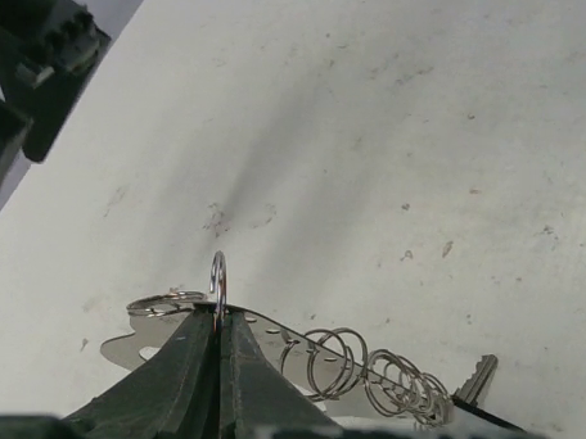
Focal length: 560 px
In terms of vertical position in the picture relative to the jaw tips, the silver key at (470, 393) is further down.
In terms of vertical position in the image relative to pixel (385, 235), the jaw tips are further down.
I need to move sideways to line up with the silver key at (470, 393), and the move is 4.9 in right.
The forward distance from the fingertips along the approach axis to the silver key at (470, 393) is 1.8 in.
